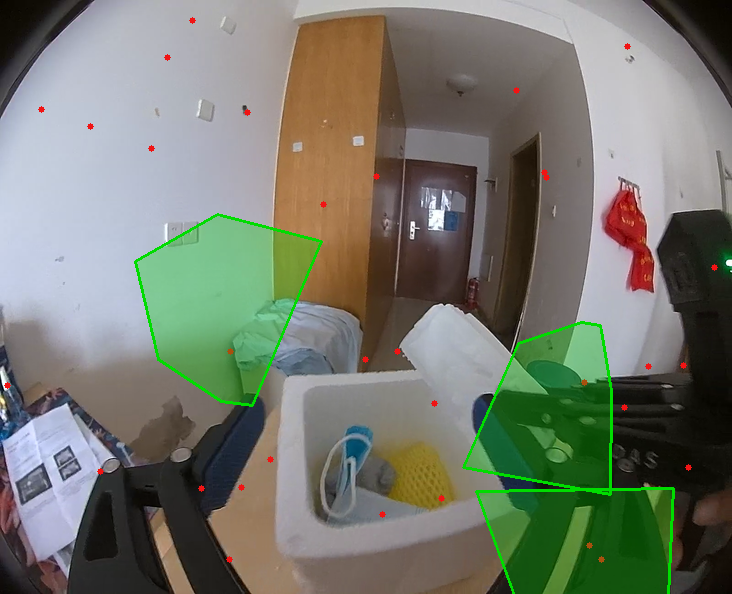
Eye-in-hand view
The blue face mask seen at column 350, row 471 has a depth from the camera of seven inches.
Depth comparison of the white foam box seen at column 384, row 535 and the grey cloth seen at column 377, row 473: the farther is the grey cloth.
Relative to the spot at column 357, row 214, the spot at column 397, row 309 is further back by eighty-five inches.
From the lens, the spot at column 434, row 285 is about one hundred fifty-seven inches away.
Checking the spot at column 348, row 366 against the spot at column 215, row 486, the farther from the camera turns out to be the spot at column 348, row 366.
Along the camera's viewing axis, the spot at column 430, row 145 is one hundred thirty-two inches out.
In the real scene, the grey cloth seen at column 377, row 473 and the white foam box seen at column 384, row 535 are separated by six inches, point to point.
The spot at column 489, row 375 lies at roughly six inches from the camera.
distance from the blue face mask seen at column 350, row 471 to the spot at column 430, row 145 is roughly one hundred sixty-four inches
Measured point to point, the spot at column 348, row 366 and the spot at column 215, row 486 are fifty-eight inches apart.
